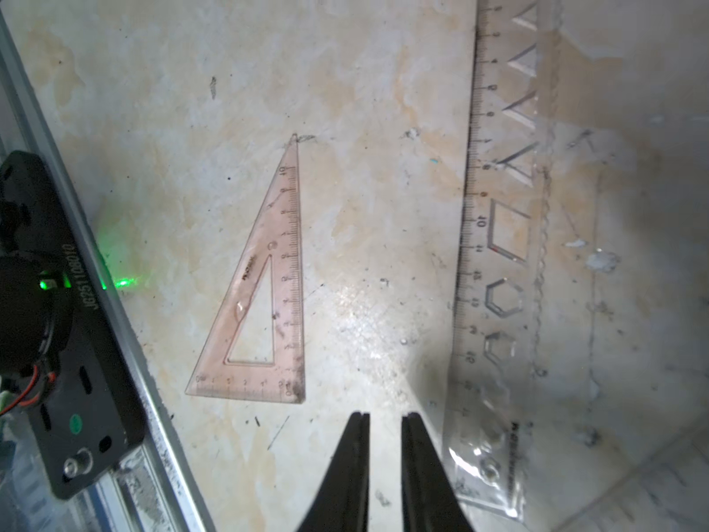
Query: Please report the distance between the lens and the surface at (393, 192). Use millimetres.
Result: I'd estimate 128 mm.
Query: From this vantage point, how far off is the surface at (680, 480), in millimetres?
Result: Its depth is about 91 mm.
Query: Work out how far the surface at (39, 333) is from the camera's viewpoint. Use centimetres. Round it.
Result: The surface at (39, 333) sits about 18 cm away.
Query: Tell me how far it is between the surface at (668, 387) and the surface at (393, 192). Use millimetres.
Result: Close to 117 mm.
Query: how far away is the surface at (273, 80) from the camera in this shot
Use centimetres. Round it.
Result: Close to 15 cm.
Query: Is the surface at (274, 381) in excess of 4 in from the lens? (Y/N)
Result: Y
